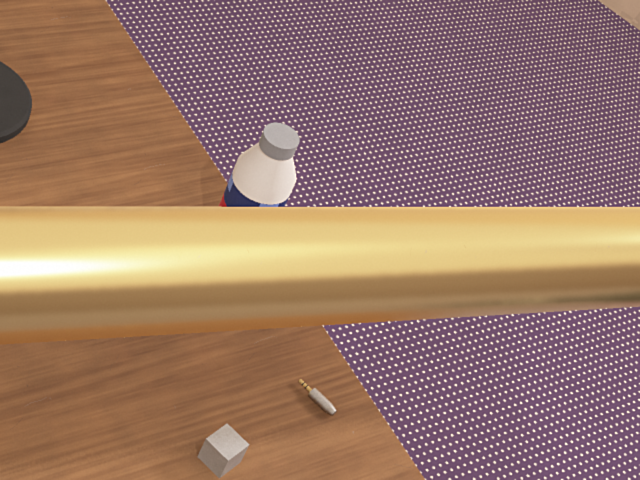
<question>Which has the larger depth value, the block near (223, 450) or the surface at (341, 343)?</question>
<answer>The surface at (341, 343).</answer>
<question>So how far away from us is the plug near (319, 399) in this picture?</question>
<answer>109.4 centimeters.</answer>
<question>Can you tell me which is farther away, the surface at (516, 147) or the surface at (235, 201)?</question>
<answer>The surface at (516, 147).</answer>
<question>How far away does the surface at (82, 152) sit from the point where this was shot?</question>
<answer>120.6 centimeters.</answer>
<question>From this vantage point, how far off is the surface at (222, 470)?</question>
<answer>101.5 centimeters.</answer>
<question>whats closer to the camera the surface at (533, 376) or the surface at (292, 162)</question>
<answer>The surface at (292, 162).</answer>
